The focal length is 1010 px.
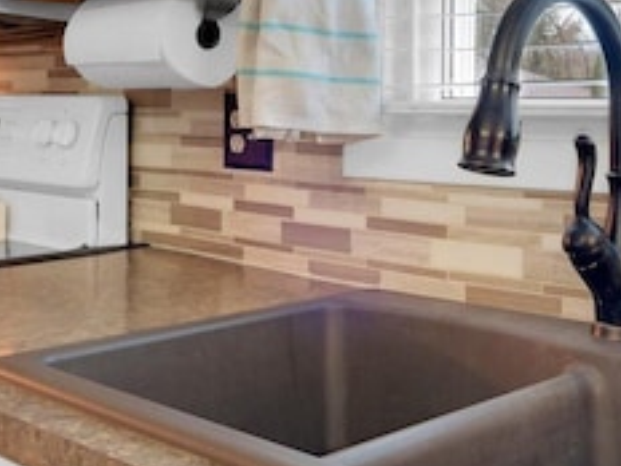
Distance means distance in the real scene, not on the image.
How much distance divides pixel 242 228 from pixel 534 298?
2.07ft

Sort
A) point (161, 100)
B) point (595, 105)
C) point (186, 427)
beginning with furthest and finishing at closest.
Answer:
point (161, 100) → point (595, 105) → point (186, 427)

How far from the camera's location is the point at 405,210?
1492 mm

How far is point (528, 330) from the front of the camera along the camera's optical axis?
1.20 m

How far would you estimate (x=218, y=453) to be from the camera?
0.84m

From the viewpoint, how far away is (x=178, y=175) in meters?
1.94

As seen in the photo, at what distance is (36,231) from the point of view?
2087mm

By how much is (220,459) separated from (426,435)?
0.58 ft

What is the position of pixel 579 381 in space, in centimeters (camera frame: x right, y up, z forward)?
(29, -16, 107)

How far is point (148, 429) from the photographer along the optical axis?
904 mm

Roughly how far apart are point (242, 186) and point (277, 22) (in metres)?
0.48

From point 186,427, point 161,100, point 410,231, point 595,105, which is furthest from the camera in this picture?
point 161,100

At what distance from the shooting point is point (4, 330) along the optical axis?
4.35 ft

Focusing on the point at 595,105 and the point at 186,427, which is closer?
the point at 186,427

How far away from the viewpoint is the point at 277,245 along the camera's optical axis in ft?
5.65

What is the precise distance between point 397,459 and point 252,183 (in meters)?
0.98

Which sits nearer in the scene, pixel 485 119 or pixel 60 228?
pixel 485 119

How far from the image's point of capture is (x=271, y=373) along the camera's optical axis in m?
1.37

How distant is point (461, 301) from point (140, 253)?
0.76 metres

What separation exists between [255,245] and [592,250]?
0.78 meters

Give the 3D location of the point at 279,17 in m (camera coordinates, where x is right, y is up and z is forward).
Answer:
(-0.04, 0.29, 1.35)

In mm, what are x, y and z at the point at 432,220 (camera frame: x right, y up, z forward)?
(177, 18, 1454)
